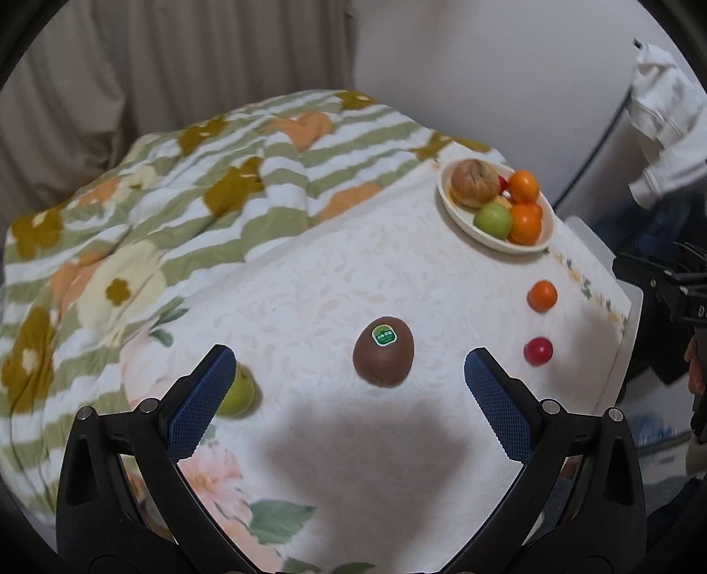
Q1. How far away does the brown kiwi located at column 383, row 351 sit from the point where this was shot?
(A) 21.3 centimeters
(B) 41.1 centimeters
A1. A

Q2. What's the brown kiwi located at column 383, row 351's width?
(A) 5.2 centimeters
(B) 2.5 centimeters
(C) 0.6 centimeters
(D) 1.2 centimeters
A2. A

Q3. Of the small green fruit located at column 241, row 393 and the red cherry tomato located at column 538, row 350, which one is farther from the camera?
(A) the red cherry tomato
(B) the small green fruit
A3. A

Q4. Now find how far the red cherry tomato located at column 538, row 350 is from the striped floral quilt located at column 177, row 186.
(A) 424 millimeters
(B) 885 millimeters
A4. B

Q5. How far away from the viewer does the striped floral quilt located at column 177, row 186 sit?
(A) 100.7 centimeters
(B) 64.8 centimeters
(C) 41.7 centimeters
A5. B

